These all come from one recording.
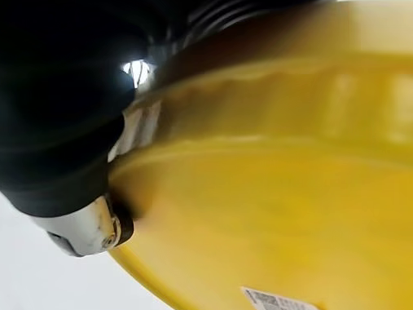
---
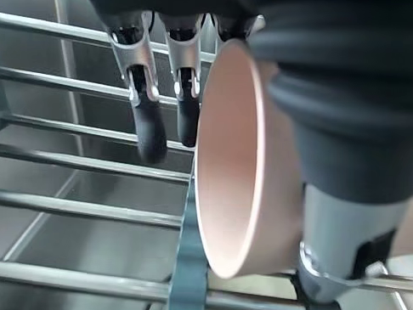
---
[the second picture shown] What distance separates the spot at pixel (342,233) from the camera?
59 mm.
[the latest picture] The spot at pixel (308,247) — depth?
71 mm.
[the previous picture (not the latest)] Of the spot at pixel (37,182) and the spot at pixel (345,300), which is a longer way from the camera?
The spot at pixel (345,300).
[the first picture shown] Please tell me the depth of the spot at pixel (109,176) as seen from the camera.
96 mm.
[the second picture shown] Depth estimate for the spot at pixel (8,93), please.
159 mm.
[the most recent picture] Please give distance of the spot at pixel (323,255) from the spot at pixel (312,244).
4 mm.
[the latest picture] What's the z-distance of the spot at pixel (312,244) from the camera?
69 mm.
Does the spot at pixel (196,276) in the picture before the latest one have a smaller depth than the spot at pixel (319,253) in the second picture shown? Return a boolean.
False
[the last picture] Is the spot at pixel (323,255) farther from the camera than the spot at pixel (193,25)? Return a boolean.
False
